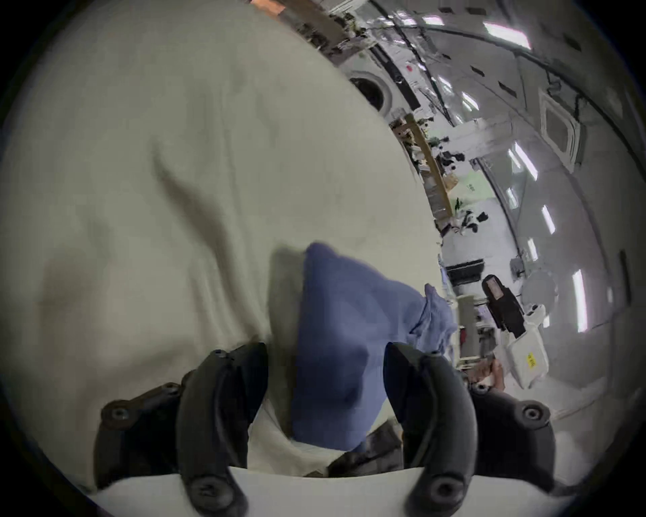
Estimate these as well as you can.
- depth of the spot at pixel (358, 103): 47 centimeters
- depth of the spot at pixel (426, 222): 70 centimeters
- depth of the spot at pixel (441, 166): 192 centimeters
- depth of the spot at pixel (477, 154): 451 centimeters
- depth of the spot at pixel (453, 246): 422 centimeters
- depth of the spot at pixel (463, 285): 487 centimeters
